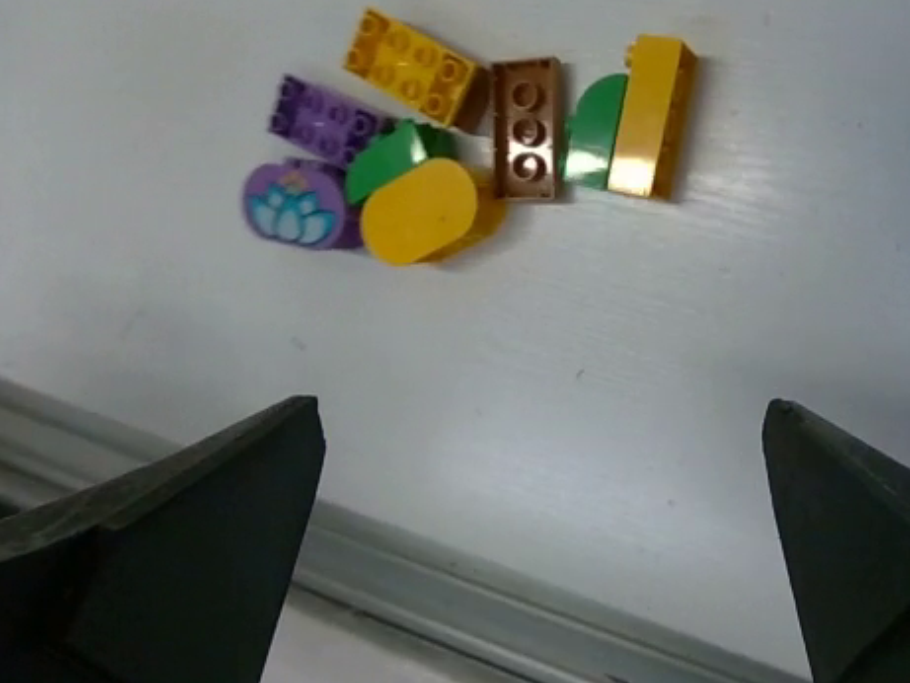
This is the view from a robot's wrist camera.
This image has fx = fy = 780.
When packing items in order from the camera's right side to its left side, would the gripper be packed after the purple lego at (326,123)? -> No
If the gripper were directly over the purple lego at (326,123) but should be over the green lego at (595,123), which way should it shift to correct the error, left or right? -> Right
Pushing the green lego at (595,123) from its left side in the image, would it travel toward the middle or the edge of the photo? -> The edge
